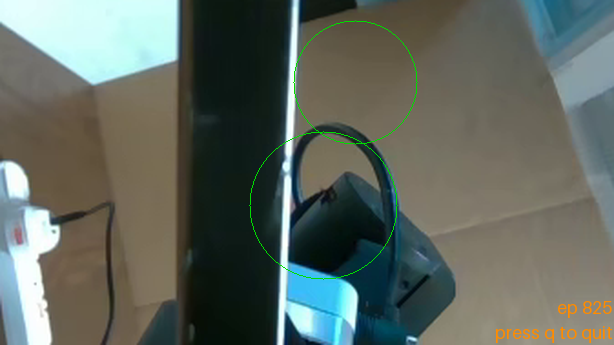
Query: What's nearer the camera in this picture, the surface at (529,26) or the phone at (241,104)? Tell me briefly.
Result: The phone at (241,104).
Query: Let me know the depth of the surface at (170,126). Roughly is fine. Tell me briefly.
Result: Looks like 106 centimeters.
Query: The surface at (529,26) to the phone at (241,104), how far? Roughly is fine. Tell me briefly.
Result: approx 104 centimeters
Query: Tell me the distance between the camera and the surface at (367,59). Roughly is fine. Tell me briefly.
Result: About 101 centimeters from the camera.
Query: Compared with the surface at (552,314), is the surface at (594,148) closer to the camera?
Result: Nope
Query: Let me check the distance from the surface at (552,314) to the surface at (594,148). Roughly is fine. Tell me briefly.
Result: roughly 276 centimeters
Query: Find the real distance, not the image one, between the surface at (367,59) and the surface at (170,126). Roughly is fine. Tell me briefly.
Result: Roughly 37 centimeters in a straight line.
